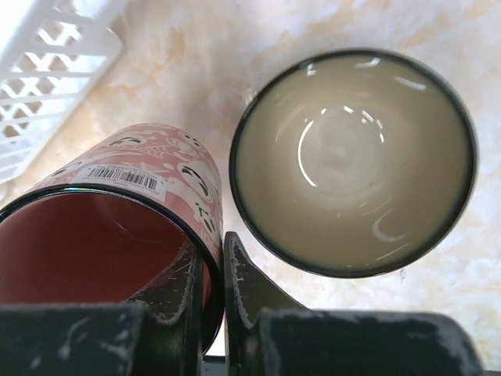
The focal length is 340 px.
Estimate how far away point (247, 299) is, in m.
0.076
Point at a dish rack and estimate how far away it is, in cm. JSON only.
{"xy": [1, 62], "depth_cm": 12.4}
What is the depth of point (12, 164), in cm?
25.8
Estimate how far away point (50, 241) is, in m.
0.147
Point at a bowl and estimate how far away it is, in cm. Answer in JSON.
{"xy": [352, 157], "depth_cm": 23.6}
